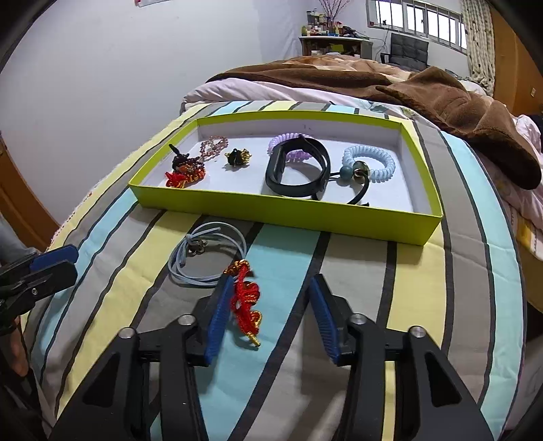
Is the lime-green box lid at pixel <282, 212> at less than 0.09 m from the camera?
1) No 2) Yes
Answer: 1) No
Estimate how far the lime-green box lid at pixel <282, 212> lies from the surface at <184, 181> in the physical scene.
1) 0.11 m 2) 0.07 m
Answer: 1) 0.11 m
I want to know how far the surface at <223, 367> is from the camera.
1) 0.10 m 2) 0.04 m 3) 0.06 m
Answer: 1) 0.10 m
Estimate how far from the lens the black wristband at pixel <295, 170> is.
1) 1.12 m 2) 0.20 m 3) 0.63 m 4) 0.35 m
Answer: 2) 0.20 m
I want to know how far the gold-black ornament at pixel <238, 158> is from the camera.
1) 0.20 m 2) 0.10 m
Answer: 1) 0.20 m
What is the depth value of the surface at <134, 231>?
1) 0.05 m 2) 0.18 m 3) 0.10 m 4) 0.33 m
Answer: 2) 0.18 m
